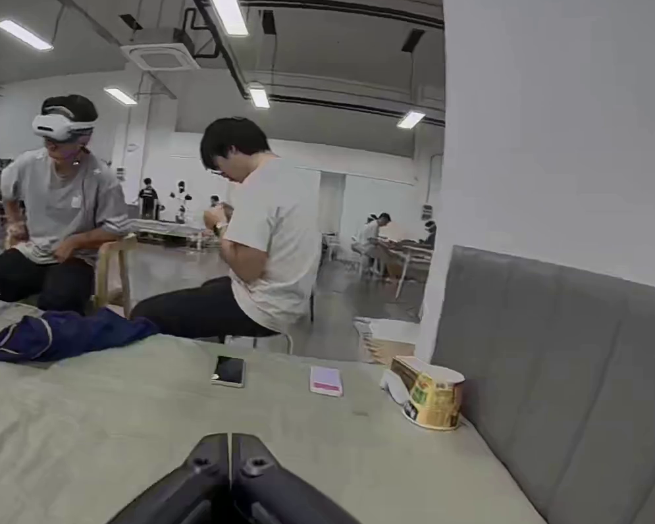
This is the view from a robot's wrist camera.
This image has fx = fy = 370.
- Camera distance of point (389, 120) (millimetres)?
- 8805 millimetres
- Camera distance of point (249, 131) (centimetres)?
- 126.4 centimetres
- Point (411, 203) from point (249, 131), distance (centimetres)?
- 805.9 centimetres
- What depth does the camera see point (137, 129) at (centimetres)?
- 797.7 centimetres
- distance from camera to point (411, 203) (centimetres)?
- 892.7 centimetres
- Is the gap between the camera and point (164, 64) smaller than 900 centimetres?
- yes
